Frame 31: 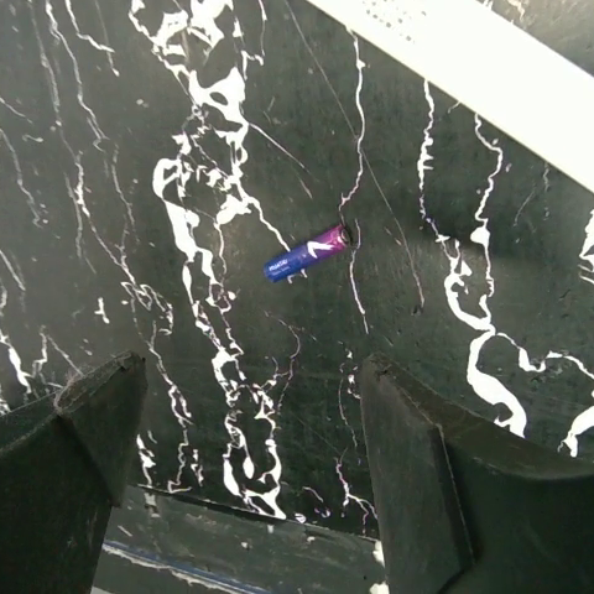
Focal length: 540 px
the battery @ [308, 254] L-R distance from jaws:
Right by 0.9 inches
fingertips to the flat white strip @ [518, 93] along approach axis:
3.7 inches
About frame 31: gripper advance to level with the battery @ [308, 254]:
3.4 inches
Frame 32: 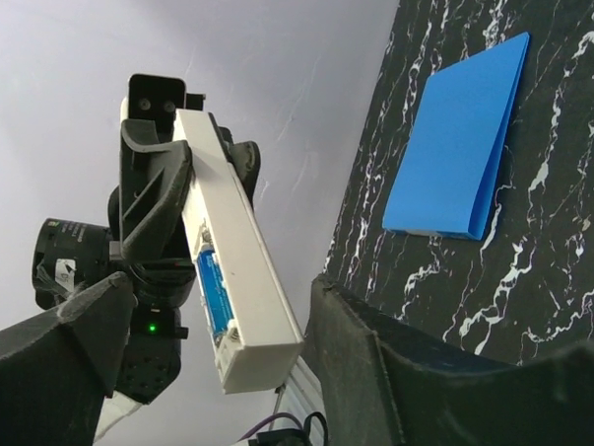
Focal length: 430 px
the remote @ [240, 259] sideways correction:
Right by 0.3 inches
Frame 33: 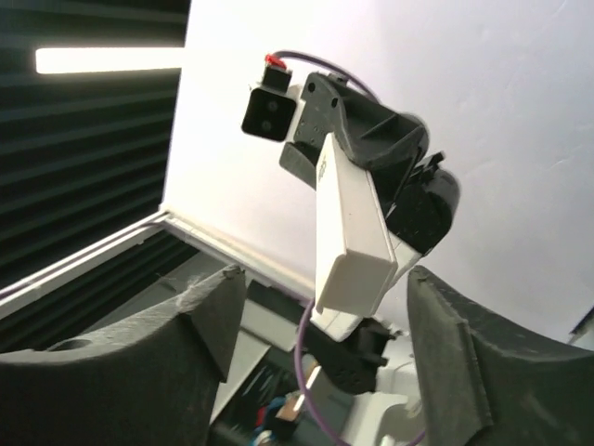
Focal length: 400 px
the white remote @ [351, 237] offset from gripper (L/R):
Right by 0.4 inches
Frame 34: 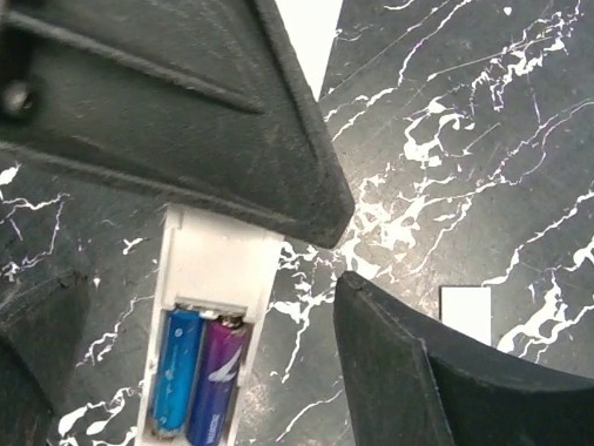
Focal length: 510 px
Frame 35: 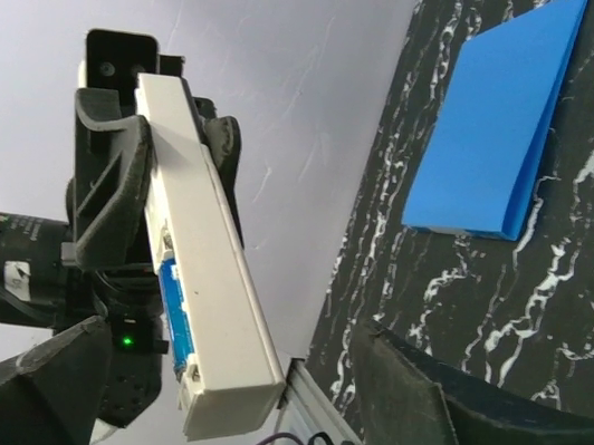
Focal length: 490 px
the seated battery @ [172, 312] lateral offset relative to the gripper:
Left by 0.6 inches
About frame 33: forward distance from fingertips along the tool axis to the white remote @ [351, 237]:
0.5 inches
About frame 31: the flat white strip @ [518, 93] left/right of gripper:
Right
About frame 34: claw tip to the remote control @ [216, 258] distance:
1.1 inches
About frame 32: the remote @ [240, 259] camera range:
6.1 inches
